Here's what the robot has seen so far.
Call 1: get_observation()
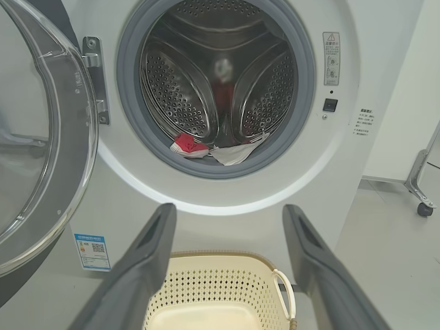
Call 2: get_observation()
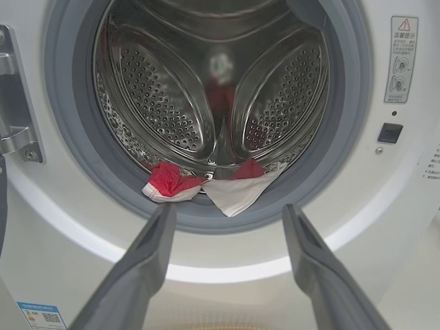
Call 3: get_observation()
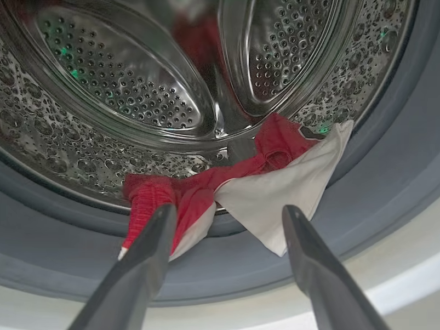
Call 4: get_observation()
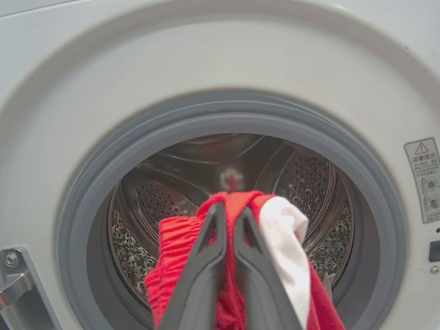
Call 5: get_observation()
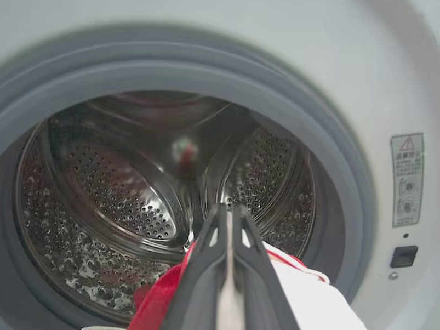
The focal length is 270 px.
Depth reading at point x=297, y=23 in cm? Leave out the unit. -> 13.4
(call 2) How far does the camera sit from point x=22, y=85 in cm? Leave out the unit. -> 26.9
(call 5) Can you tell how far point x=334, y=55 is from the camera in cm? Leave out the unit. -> 14.1
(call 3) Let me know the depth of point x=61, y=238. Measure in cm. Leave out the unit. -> 18.9
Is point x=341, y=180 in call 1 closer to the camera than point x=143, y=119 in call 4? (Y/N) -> N
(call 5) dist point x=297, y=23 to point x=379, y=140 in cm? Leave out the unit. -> 8.6
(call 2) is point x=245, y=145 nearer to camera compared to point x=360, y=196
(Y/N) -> N
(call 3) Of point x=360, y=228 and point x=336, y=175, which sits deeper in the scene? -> point x=336, y=175
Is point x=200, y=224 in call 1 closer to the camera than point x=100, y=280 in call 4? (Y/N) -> N
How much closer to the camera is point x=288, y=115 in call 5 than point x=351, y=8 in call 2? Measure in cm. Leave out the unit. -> 7.9
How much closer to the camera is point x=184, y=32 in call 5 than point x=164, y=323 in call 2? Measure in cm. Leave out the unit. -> 29.0
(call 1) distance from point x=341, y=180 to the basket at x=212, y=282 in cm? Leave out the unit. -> 34.7
